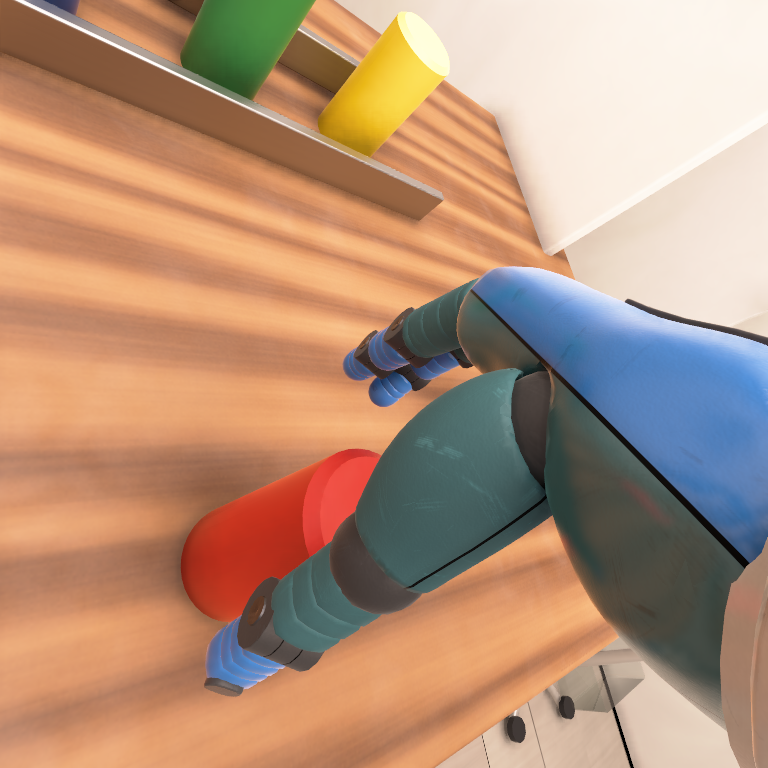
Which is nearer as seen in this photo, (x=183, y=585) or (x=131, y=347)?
(x=183, y=585)

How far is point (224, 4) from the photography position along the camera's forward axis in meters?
0.32

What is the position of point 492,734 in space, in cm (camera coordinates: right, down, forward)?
(28.6, 92.2, 131.1)

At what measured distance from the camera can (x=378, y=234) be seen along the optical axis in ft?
1.44

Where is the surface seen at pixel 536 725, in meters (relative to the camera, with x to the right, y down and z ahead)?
(0.437, 0.978, 1.427)

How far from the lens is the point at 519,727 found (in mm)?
1335

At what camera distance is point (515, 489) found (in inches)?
3.26

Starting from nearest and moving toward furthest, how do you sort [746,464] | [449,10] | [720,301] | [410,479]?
[746,464]
[410,479]
[449,10]
[720,301]

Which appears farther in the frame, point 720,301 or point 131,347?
point 720,301

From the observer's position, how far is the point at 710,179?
1274 mm

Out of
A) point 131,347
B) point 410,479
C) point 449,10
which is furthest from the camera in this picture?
point 449,10

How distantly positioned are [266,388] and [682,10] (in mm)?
650

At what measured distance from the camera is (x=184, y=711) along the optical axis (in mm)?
213

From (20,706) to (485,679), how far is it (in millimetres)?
261

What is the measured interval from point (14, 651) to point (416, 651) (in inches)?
8.09

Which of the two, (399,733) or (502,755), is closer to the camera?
(399,733)

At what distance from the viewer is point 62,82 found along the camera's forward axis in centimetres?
28.6

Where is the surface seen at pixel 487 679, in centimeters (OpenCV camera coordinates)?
(6.9, 19.6, 33.1)

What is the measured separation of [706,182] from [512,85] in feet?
2.78

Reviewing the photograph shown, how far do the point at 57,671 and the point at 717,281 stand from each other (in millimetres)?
1478

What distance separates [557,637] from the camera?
0.40m

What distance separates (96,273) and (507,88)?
696 millimetres

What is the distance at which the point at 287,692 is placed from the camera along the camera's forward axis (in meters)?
0.24
